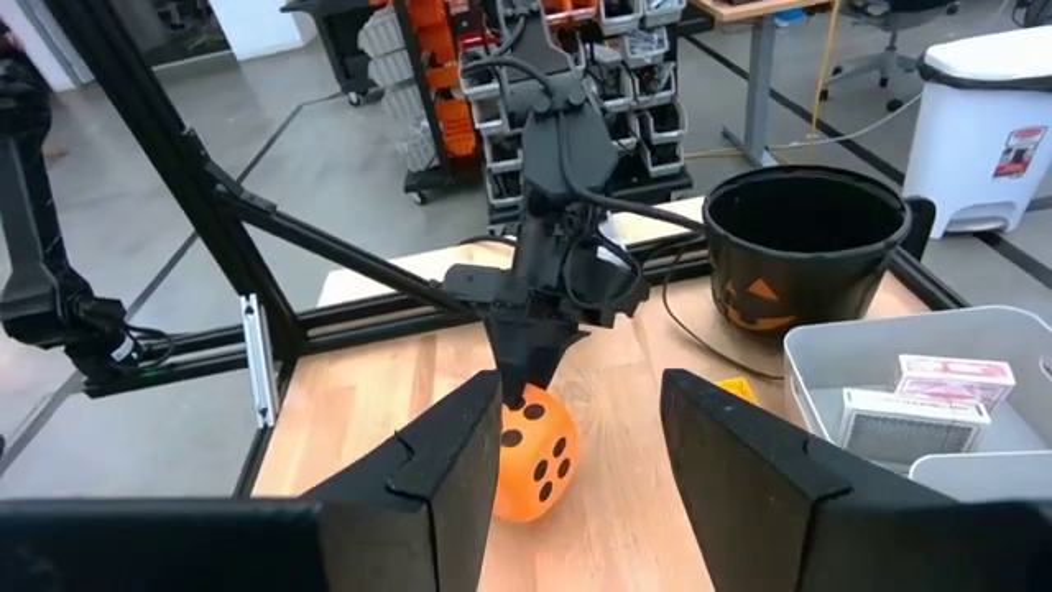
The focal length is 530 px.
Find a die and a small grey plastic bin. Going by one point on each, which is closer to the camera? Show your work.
Die: pixel (538, 428), depth ~ 40.3 cm
Small grey plastic bin: pixel (842, 354), depth ~ 46.3 cm
Comparison: 40.3 < 46.3
Closer: die
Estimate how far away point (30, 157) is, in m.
0.564
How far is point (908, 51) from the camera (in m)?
2.856
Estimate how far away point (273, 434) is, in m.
0.577
